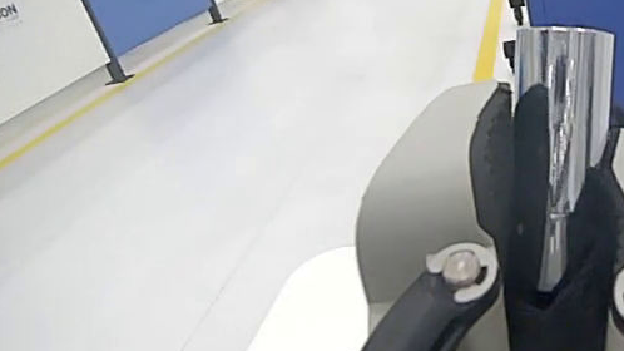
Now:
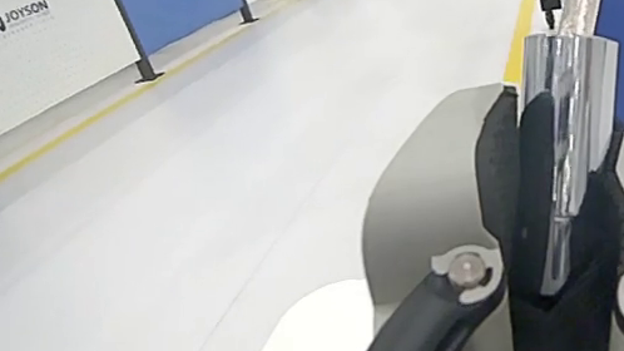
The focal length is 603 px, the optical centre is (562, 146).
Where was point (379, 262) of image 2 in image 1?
on the gripper
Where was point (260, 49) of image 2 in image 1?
[230, 49]
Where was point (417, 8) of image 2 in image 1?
[387, 4]
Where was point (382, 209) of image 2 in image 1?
moved
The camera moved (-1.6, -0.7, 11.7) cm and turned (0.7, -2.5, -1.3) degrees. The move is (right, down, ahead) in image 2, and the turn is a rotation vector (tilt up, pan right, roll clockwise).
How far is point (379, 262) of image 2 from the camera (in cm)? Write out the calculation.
Match in image 1: it moves with the camera, so can't triangulate
Depth by eye ~ 9.3 cm
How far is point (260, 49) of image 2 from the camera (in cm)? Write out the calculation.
Match in image 1: (230, 49)
Lens distortion: small
Corrected for the turn = (230, 49) rotated by (-0.7, 2.5, 1.3) degrees = (266, 52)
Parallax in x = 266 - 260 = 6 px, too small to triangulate
Depth by eye ~ 421.4 cm
